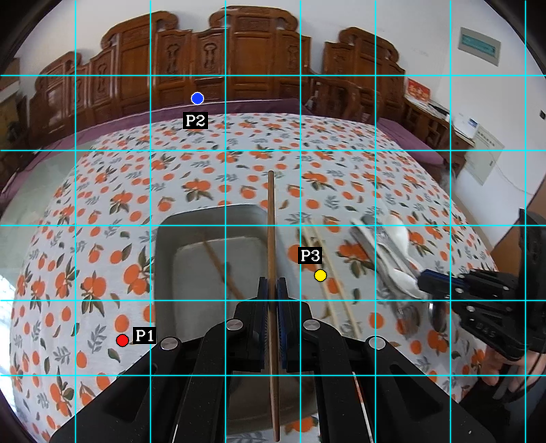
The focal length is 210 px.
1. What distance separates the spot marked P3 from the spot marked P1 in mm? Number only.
239
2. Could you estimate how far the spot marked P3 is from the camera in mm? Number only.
240
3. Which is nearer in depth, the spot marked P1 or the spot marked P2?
spot marked P1
